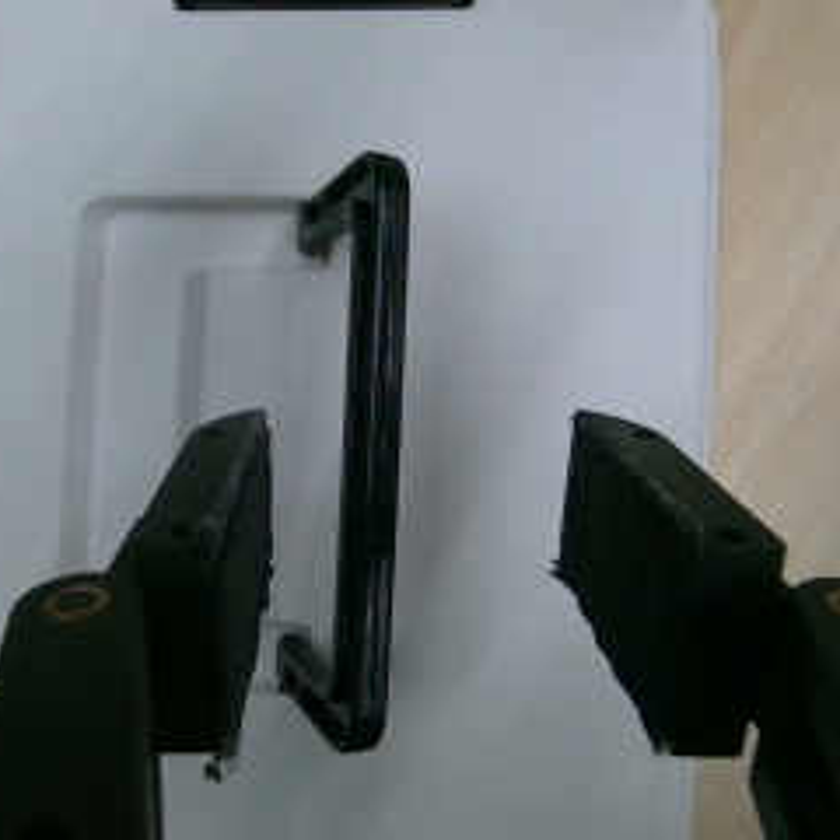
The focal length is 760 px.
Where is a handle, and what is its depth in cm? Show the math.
Location: (372, 435)
Endpoints: (330, 743), (358, 159)
Span in pixels = sqrt((358 - 330)^2 + (743 - 159)^2) = 585 px
True span ≈ 10.6 cm
Distance from the camera = focal length * true span / span in pixels = 760 * 10.6 / 585 = 13.8 cm
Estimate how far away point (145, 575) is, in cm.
7.5
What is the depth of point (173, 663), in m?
0.076
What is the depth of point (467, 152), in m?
0.170
